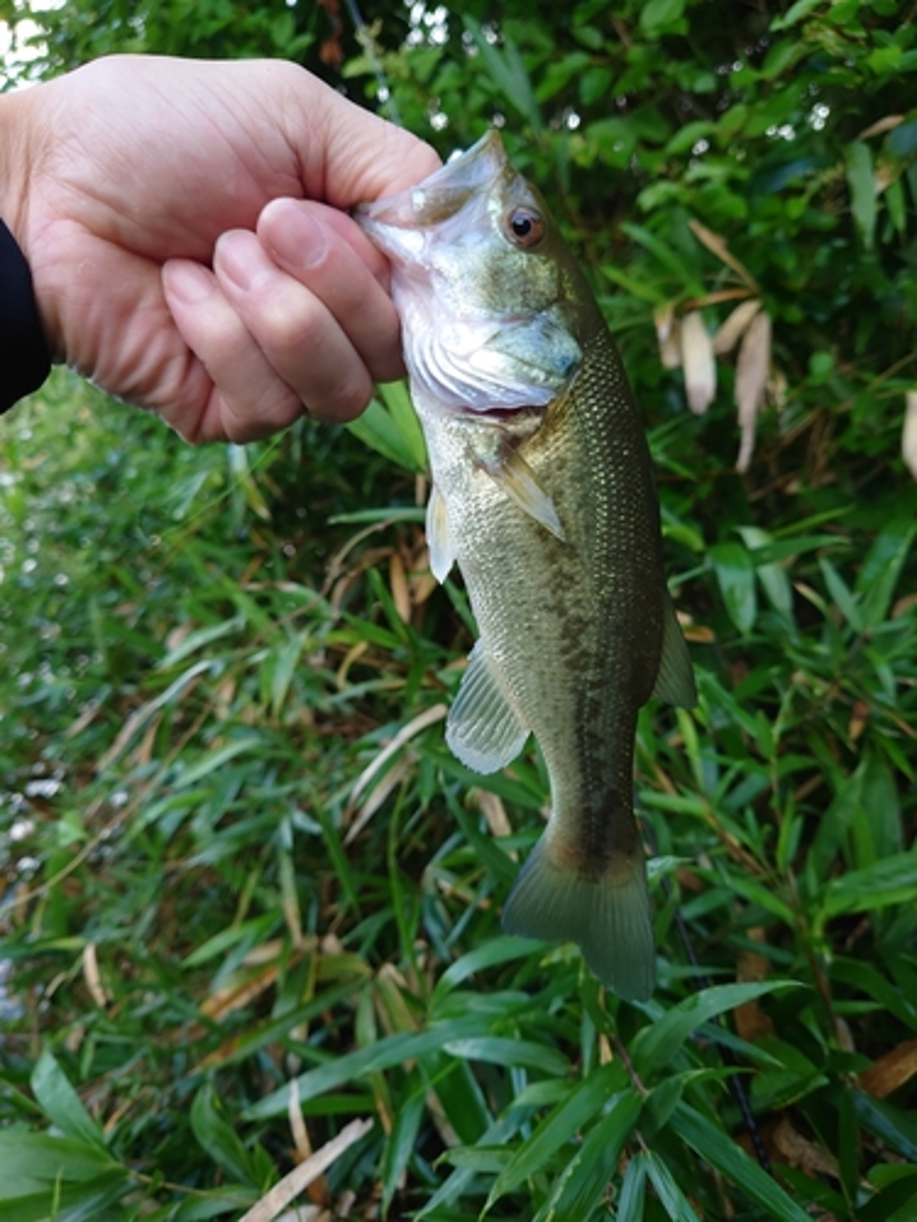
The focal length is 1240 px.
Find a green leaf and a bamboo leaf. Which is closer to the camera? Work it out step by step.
Green leaf: pixel (370, 1061), depth ≈ 61.7 cm
Bamboo leaf: pixel (693, 1017), depth ≈ 51.9 cm
Comparison: 51.9 < 61.7
Answer: bamboo leaf
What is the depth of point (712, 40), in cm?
83.1
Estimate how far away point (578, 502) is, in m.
0.506
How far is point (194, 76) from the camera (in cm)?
55.6
